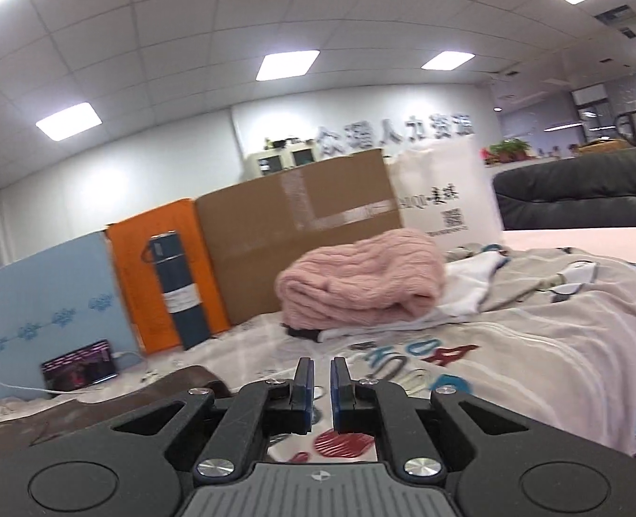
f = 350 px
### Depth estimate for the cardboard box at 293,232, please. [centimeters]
73

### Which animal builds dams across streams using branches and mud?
The beaver

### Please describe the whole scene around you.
You are in a bright indoor room with white walls, a tiled ceiling and square lights, and large blue characters are mounted on the far wall. In front of your black gripper is a surface covered with a pale patterned cloth, with a folded pink knitted item on top. Behind it stand a light blue panel, an orange panel, a dark cylinder, a brown cardboard piece and a white bag with a QR code, and part of a black chair shows on the right.

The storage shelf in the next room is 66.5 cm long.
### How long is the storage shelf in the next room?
The storage shelf is 66.5 cm long.

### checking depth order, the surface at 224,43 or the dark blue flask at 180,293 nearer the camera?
dark blue flask at 180,293

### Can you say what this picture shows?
Your gripper faces a cloth-covered surface with a folded pink knitted item on it, with a brown cardboard panel or box, an orange panel and a dark cylinder behind.

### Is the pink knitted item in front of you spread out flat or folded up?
It is folded up into a soft bundle.

